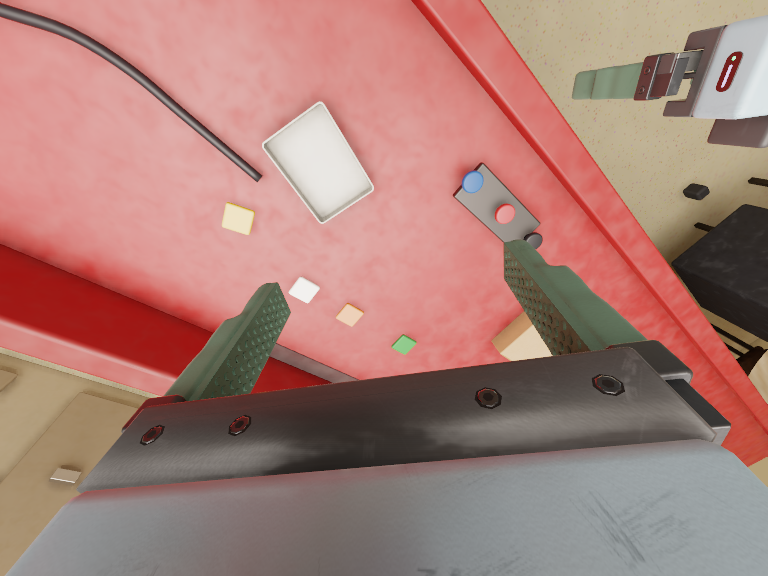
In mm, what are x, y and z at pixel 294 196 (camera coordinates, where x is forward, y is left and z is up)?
(557, 164, 168)

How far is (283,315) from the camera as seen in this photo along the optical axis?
0.508 feet

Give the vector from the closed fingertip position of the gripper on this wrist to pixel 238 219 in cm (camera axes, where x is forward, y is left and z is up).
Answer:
(40.0, 26.7, 12.0)

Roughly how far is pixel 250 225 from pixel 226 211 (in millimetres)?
45

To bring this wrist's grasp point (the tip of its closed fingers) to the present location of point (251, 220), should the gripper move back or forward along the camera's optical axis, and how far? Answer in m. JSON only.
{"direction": "forward", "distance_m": 0.405}

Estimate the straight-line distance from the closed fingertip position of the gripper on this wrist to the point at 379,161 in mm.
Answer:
456

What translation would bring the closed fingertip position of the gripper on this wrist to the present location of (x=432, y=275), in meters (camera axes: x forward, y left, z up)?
(0.537, -0.108, 0.024)

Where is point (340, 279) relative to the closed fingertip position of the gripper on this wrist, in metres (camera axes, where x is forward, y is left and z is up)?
(0.506, 0.097, 0.014)

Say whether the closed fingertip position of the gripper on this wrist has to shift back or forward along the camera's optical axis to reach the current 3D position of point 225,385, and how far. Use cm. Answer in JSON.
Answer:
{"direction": "back", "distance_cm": 4.8}

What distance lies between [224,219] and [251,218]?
0.046 meters

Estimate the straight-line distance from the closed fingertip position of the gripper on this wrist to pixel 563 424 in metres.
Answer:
0.110

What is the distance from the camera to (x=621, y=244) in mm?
692

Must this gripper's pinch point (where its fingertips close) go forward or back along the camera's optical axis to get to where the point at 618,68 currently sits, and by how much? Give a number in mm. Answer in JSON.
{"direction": "forward", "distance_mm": 73}

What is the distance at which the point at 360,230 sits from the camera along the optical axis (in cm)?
61.0

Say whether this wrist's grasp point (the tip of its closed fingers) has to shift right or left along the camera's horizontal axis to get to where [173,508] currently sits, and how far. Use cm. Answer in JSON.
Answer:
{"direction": "left", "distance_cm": 3.7}

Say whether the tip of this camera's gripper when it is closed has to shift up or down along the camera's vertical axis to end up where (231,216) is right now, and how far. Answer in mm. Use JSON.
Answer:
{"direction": "up", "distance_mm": 125}

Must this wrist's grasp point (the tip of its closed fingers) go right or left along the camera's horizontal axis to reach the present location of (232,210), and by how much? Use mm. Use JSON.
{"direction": "left", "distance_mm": 273}

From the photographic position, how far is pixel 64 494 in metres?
1.447

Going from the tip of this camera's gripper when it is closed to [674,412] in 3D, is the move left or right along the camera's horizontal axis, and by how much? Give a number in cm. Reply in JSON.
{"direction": "right", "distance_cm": 4.3}

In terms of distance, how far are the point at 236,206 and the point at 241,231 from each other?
4.6 centimetres
